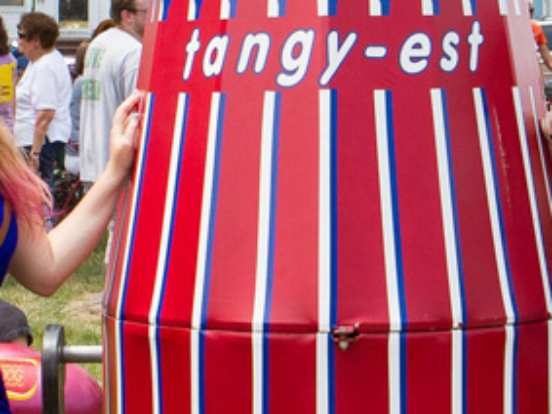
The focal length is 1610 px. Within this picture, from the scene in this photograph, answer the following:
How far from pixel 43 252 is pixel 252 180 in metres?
0.68

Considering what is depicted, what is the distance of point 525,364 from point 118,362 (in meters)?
0.82

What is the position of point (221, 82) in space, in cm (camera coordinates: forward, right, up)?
(314, -11, 24)

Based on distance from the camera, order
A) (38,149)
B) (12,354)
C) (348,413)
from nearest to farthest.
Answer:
1. (348,413)
2. (12,354)
3. (38,149)

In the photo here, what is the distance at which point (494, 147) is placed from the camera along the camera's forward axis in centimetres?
315

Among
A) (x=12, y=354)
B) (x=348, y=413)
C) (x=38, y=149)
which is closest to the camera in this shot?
(x=348, y=413)

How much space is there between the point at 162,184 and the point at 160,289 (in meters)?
0.21

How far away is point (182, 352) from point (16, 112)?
28.9ft

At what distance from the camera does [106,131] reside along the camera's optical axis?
9.61 m

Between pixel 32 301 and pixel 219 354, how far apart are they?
292 inches

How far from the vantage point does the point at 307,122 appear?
3.07 m

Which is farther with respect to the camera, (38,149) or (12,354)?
(38,149)

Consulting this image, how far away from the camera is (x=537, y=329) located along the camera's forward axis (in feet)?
10.3

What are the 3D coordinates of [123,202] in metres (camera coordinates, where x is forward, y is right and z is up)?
(3.41, -0.32, 0.01)

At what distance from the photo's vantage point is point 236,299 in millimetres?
3058

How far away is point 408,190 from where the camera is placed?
3.06 metres

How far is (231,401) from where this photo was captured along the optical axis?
3067 millimetres

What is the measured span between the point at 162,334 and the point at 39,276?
54 cm

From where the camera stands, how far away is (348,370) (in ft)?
9.88

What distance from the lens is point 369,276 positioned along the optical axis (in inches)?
119

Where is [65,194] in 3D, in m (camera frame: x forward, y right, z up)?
(12.86, -1.69, 0.10)

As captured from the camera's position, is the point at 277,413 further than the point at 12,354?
No
